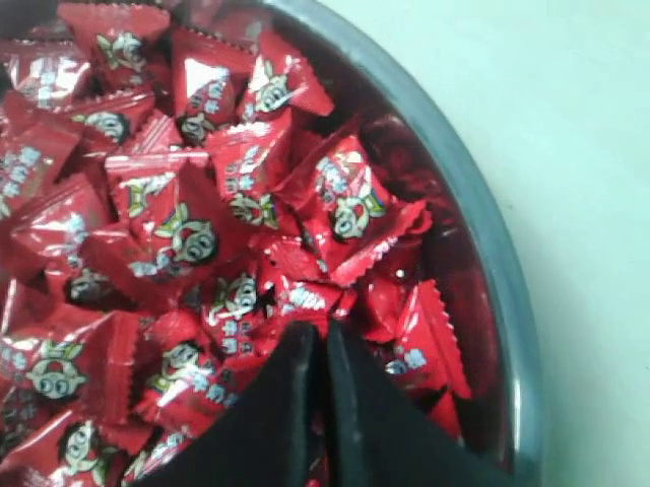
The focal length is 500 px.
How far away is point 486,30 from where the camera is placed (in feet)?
0.545

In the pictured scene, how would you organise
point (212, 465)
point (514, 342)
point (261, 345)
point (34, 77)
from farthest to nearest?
point (34, 77) > point (261, 345) > point (514, 342) > point (212, 465)

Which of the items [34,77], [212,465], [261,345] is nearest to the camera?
[212,465]

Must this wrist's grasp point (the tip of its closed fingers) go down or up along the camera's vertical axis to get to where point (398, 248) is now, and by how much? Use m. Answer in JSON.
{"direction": "up", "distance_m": 0.025}

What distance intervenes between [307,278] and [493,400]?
0.051 m

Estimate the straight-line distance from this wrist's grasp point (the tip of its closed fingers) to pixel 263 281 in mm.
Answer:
27

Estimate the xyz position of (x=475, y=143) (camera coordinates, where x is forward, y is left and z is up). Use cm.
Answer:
(15.9, -4.8, 2.5)

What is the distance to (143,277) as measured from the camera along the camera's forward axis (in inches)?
4.91

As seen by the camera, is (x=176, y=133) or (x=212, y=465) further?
(x=176, y=133)

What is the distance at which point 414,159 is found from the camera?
0.421 feet

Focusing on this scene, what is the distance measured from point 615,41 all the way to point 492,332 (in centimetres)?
11.2

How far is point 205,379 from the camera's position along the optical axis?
120 millimetres

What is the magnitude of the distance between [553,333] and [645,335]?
2.5 cm

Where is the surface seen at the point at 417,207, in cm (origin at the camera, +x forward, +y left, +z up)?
(12.8, -2.4, 0.4)

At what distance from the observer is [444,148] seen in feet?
0.391

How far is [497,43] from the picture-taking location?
0.541 feet

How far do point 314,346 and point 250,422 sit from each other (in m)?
0.029

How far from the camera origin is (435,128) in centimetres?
12.1

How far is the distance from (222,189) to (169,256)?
0.025 meters

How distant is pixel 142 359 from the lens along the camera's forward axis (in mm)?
122

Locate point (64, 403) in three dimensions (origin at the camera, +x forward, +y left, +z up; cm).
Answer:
(11.7, 6.0, -4.2)

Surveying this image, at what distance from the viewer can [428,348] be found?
0.124 m

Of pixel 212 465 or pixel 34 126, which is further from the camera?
pixel 34 126

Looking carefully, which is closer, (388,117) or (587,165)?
(388,117)

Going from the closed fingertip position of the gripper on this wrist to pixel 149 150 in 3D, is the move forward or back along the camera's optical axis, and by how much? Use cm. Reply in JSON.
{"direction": "forward", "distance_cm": 2.5}

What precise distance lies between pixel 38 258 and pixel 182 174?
47mm

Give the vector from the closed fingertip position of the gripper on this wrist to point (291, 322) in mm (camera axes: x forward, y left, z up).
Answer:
(2, 7, 8)
